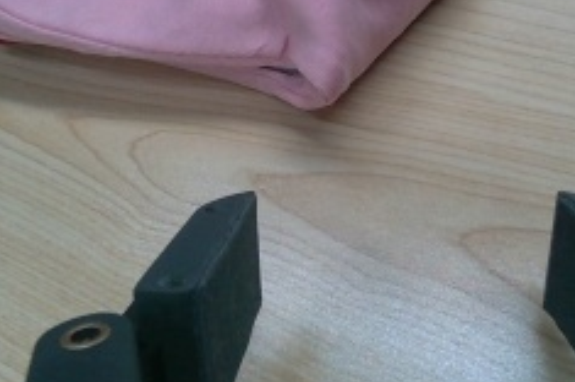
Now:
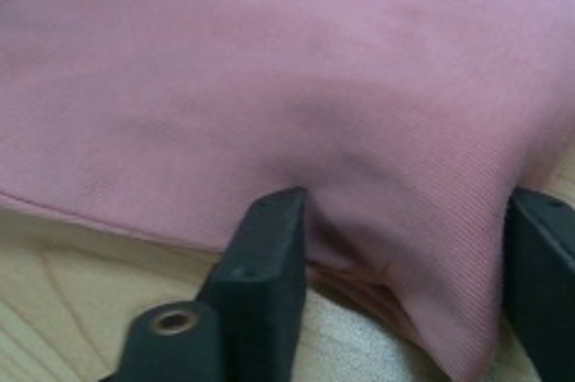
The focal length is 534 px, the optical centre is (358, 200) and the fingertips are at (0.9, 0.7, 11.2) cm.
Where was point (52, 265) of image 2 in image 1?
[75, 126]
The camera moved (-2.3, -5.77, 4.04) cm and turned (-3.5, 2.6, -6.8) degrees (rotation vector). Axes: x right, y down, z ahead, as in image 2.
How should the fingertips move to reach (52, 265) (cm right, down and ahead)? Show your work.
In image 1: (75, 126)
Lens distortion: small
Without the rotation = (75, 126) rotated by (3.5, -2.6, 6.8) degrees = (53, 54)
Disparity in y = 54 − 265 = -211 px
Pixels from centre = 54 − 200 = -146 px
Depth = (focal length × move down − pixels from centre × move ahead) / disparity = (534 × (-5.77) − (-146) × 4.04) / (-211) = (-3081.18 − (-589.84)) / (-211) = -2491.34 / (-211) = 11.8 cm
Right of the camera = (x − centre x) × depth / focal length = (52 − 358) × 11.8 / 534 = -6.8 cm
Down from the camera = (y − centre y) × depth / focal length = (265 − 200) × 11.8 / 534 = 1.4 cm
From the fingertips = (right, down, depth) − fingertips = (-6.8, 1.4, 11.8) − (0.9, 0.7, 11.2) = (-7.7, 0.7, 0.6) cm
If I closed now, would that point be between the fingertips? no
